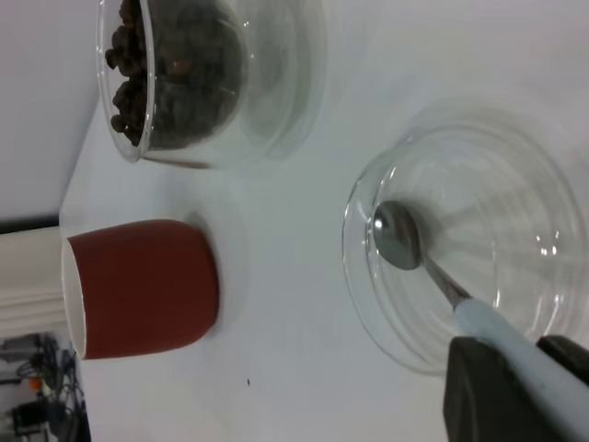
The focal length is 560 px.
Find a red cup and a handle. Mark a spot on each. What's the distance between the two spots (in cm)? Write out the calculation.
Red cup: pixel (142, 284), depth ≈ 35.3 cm
Handle: pixel (532, 364), depth ≈ 11.0 cm
Gap in the image plane ≈ 14.0 cm
Depth gap = 35.3 − 11.0 = 24.3 cm
Total distance = √(gap in the image plane² + depth gap²) = √(14.0² + 24.3²) = 28.0 cm
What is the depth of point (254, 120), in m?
0.32
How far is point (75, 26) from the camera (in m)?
0.52
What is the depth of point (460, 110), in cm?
19.1
